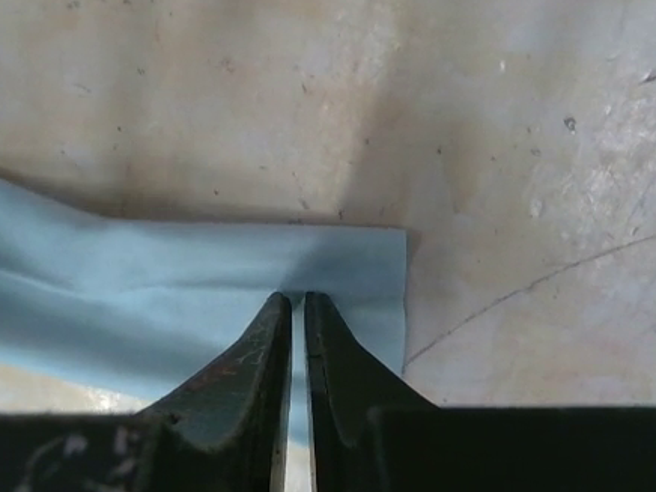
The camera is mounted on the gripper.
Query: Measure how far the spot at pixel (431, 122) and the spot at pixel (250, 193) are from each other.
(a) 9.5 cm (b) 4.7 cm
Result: (b)
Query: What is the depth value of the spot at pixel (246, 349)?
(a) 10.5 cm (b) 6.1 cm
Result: (a)
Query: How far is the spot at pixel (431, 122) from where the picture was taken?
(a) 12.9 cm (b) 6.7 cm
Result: (a)
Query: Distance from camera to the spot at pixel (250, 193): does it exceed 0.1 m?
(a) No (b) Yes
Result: (b)
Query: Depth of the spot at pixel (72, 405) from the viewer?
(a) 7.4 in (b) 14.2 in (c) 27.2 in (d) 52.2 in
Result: (a)
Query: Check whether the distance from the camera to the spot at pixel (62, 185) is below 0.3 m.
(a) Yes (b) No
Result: (a)
